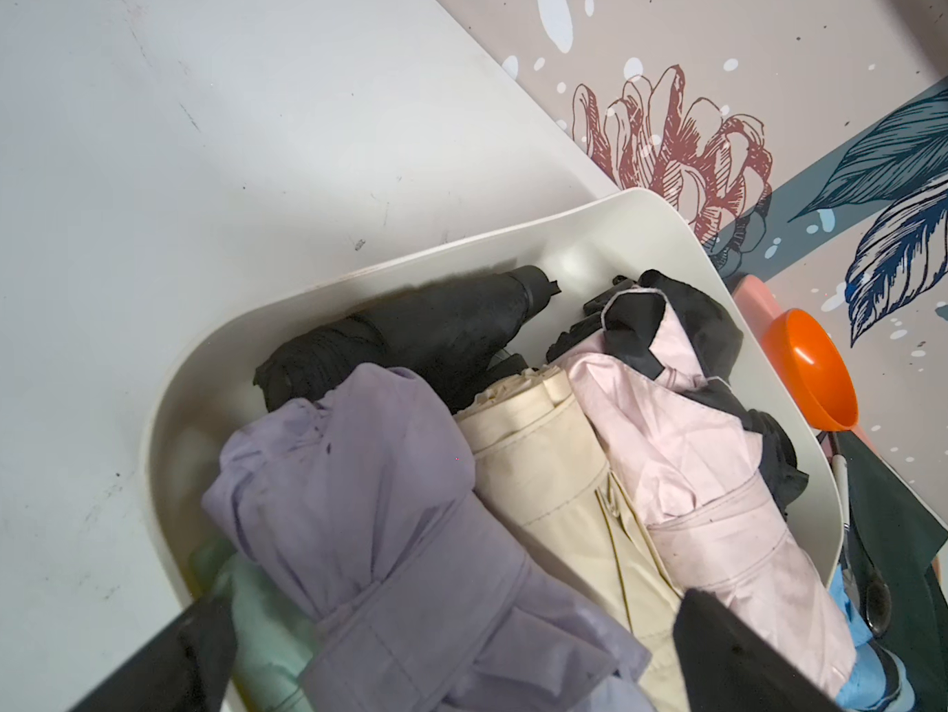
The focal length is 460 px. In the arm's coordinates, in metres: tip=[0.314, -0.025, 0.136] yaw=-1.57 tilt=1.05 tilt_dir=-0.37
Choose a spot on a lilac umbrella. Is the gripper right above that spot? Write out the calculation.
Lilac umbrella: at (375, 518)
Spot straight below the gripper: (388, 611)
Gap right in the image ≈ -0.007 m
Gap up in the image ≈ 0.020 m
Image right, in the arm's axes = (cos(yaw), sin(yaw)) = (cos(-1.57), sin(-1.57)) = (0.001, -1.000)
Image up, in the arm's axes = (-sin(yaw), cos(yaw)) = (1.000, 0.001)
Move = gap right * image right + gap up * image up = -0.007 * (0.001, -1.000) + 0.020 * (1.000, 0.001) = (0.020, 0.007) m
Goal = tip + move = (0.314, -0.025) + (0.020, 0.007) = (0.334, -0.018) m
Length of the move = sqrt(0.020^2 + 0.007^2) = 0.021 m
Lined up (within 0.02 m)? 0.021 >= 0.02, so no
